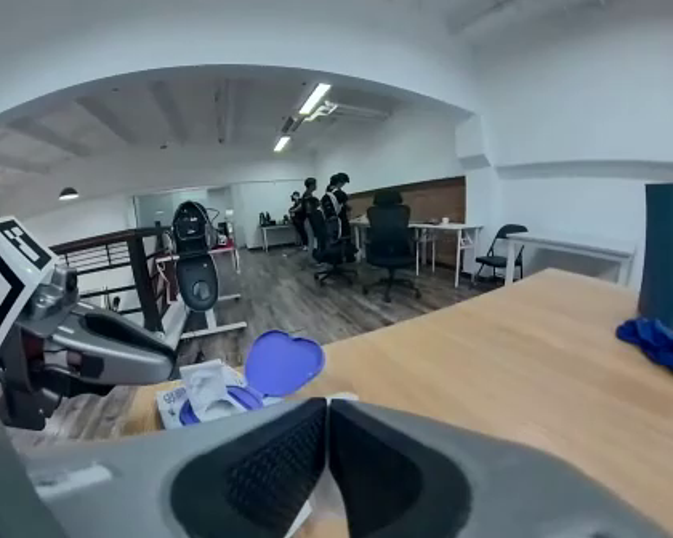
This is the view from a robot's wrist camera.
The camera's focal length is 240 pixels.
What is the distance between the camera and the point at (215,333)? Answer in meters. 2.000 meters.
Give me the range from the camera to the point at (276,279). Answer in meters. 3.662 meters.
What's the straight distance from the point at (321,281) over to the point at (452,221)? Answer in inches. 84.9 inches.
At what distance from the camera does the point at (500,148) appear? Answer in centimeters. 243.6 centimeters.
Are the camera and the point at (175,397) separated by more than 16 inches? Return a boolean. False
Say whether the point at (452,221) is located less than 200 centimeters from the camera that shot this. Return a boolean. False
